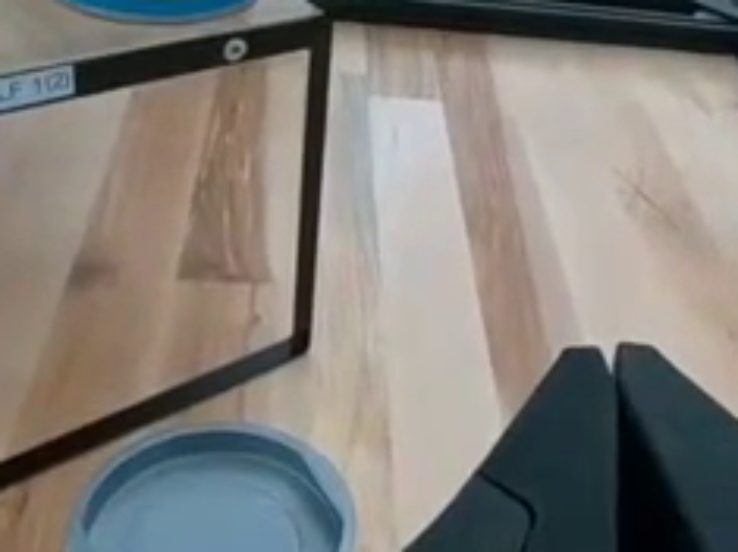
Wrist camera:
**The spot at pixel column 10, row 550 — depth (cm)?**
roughly 34.3cm

**is the spot at pixel column 507, row 170 nearer to camera compared to the spot at pixel column 576, row 274
True or false?**
false

**does the spot at pixel column 215, row 120 sit further than 40cm away from the lens
True or false?**
true

**Which is closest to the camera between the spot at pixel column 701, row 334 and the spot at pixel column 133, row 36?**
the spot at pixel column 133, row 36

**How far from the camera would you say the spot at pixel column 108, row 130 is (cm)?**
roughly 55.2cm

